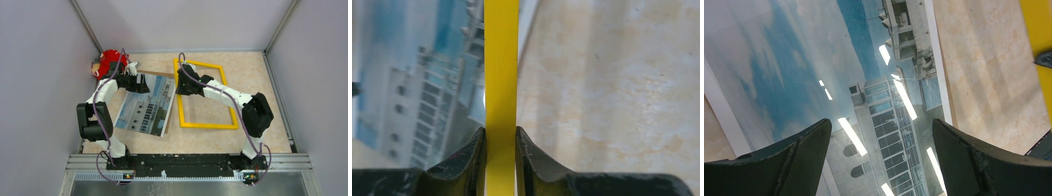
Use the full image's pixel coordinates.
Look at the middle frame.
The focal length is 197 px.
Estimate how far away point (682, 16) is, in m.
0.18
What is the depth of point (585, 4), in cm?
21.0
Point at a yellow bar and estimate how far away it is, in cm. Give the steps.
Pixel: (501, 60)
Endpoints: (485, 101), (516, 101)
Apparent size = 516 - 485 = 31 px
Actual size: about 1.9 cm
Depth = focal length * actual size / apparent size = 197 * 1.9 / 31 = 12.1 cm
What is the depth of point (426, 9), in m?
0.28
